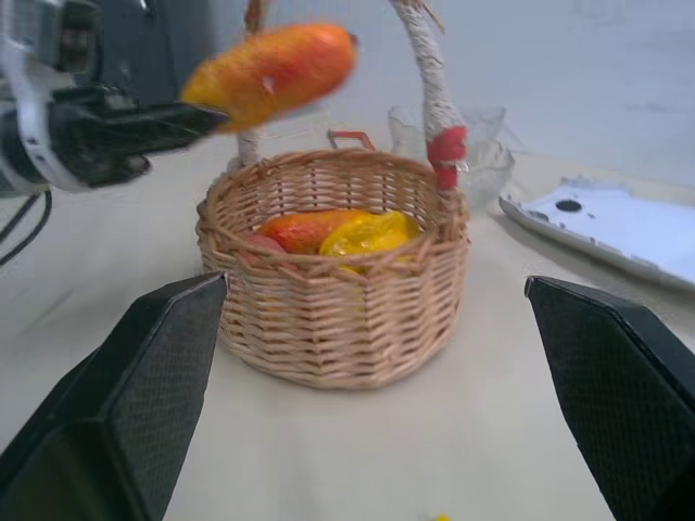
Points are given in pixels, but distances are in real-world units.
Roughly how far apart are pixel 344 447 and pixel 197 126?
0.203m

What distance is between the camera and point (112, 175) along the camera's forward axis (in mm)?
258

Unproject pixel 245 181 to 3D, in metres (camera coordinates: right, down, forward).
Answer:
(-0.080, -0.065, 0.356)

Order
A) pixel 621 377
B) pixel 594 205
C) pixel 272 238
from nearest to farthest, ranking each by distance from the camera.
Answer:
pixel 621 377 < pixel 272 238 < pixel 594 205

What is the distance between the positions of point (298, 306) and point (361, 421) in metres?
0.082

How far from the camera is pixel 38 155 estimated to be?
0.788 feet

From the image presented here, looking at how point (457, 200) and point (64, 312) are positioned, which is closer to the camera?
point (457, 200)

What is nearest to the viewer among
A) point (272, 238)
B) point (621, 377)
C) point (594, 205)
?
point (621, 377)

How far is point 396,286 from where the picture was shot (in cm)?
23.7

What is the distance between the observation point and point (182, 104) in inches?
9.44

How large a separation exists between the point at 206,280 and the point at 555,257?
40.0 cm

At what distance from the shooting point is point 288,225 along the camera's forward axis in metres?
0.370

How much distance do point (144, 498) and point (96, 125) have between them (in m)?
0.227

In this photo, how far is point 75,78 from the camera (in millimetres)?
254

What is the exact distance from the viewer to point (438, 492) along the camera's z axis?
8.68 inches

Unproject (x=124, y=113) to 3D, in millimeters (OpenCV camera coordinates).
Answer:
(-119, -80, 233)

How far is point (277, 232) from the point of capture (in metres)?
0.364

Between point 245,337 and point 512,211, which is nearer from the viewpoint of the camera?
point 245,337

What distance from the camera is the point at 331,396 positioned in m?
0.280

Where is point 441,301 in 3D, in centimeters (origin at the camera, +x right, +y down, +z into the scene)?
(6.1, 2.6, 26.4)

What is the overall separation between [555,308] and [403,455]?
0.600ft

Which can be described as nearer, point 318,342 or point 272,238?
point 318,342

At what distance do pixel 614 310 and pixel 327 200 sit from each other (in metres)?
0.353
